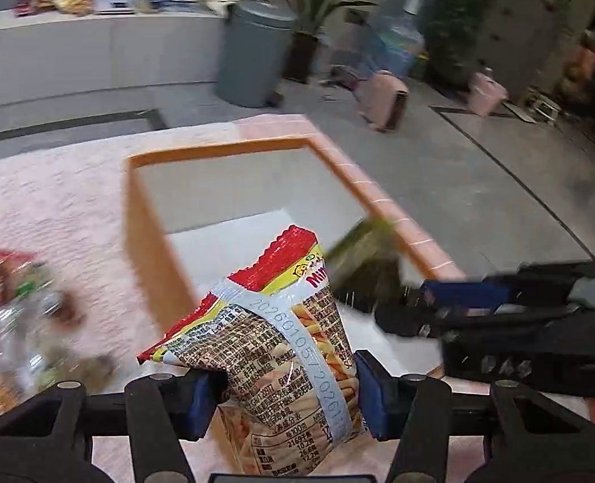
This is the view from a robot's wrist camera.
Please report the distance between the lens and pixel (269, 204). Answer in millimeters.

502 millimeters.

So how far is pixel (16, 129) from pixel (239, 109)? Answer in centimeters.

85.1 centimeters.

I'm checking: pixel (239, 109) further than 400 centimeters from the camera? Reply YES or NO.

NO.

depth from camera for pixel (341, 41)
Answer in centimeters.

219.4 centimeters.

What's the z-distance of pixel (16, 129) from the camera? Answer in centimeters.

116.4 centimeters.

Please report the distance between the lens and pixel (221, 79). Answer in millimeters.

1586 millimeters.

